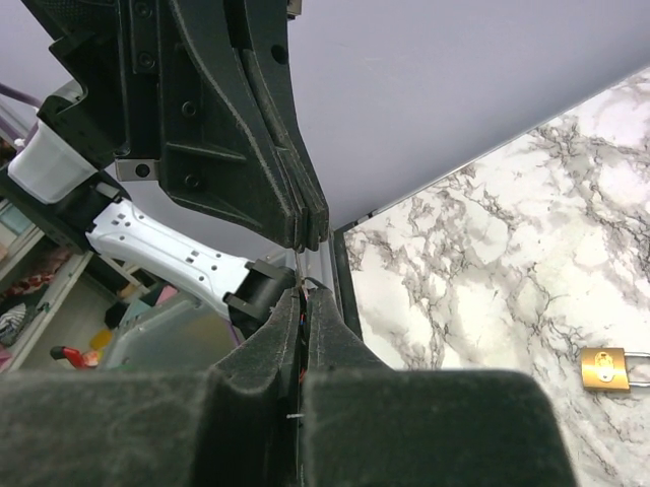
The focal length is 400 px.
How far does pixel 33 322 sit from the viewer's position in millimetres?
1932

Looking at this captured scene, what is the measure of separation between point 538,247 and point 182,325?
25.55 inches

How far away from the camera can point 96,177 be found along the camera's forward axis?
18.67 inches

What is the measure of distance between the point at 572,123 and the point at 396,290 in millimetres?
356

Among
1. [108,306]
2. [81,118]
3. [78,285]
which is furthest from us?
[108,306]

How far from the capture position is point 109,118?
0.262m

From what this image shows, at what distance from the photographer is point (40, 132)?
320 mm

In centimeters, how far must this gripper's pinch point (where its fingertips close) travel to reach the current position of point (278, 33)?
10.8

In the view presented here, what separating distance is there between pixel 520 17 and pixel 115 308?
292.7 centimetres

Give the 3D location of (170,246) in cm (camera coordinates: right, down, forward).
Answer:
(-18.1, 0.0, 45.4)

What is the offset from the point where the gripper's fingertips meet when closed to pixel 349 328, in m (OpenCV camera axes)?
(0.035, 0.089, 0.382)

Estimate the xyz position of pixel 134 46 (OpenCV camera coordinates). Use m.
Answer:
(-0.076, -0.078, 0.154)

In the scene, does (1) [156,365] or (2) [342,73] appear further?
(1) [156,365]

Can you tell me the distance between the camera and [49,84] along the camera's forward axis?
57.3 cm

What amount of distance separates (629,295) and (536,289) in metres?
0.080

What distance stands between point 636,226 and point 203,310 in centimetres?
69.3

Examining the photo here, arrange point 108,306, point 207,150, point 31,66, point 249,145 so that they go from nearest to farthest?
point 249,145, point 207,150, point 31,66, point 108,306

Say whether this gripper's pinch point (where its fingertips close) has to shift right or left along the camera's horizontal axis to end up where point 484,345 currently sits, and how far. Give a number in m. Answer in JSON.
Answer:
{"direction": "right", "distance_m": 0.167}

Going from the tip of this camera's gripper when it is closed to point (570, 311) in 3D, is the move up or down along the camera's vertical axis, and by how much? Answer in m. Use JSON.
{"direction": "down", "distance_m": 0.044}

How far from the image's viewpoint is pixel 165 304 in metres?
0.894

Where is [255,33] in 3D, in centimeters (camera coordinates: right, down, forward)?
(-2.8, -8.3, 15.4)

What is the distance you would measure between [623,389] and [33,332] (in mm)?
2260

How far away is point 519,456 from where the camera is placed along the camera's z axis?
1.15 inches

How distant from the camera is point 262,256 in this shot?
0.791 metres

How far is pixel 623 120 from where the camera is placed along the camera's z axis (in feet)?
1.704

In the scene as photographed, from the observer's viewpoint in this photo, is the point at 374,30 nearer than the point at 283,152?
No

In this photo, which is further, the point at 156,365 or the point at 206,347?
the point at 156,365
